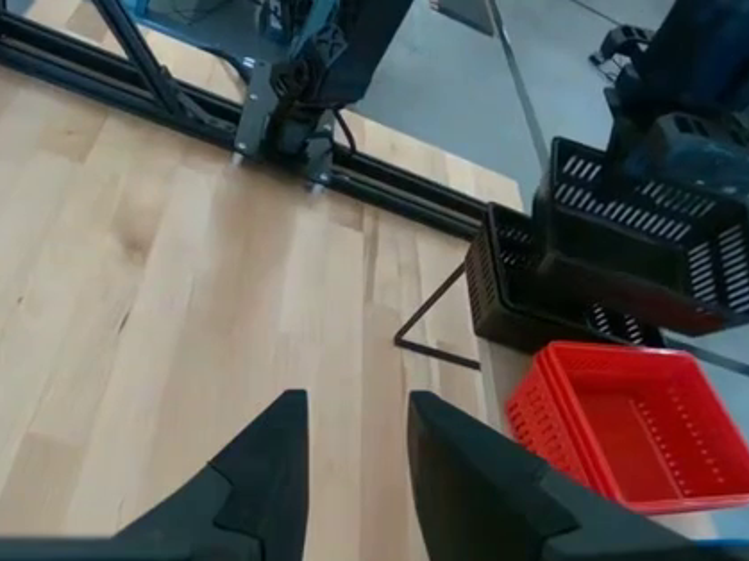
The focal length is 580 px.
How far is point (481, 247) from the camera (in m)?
0.493
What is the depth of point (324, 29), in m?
0.600
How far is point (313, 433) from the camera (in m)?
0.525
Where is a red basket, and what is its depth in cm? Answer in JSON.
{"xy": [615, 411], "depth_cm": 45.6}
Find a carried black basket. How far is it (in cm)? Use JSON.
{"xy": [651, 249], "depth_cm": 48.5}
